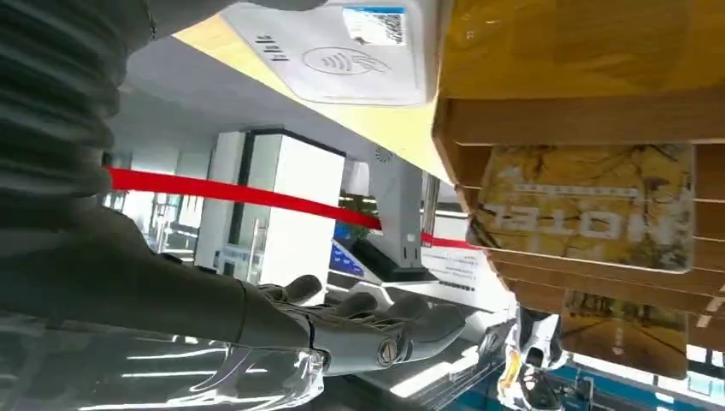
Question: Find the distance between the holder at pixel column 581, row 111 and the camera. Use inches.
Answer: 4.4 inches

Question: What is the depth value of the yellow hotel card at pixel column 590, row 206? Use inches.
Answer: 4.0 inches

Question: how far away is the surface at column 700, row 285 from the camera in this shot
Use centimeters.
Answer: 15.6 centimeters

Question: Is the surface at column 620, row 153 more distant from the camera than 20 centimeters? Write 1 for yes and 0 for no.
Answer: 0

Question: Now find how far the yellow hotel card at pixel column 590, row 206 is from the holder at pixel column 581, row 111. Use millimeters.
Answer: 31 millimeters

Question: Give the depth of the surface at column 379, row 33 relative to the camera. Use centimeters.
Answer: 14.1 centimeters

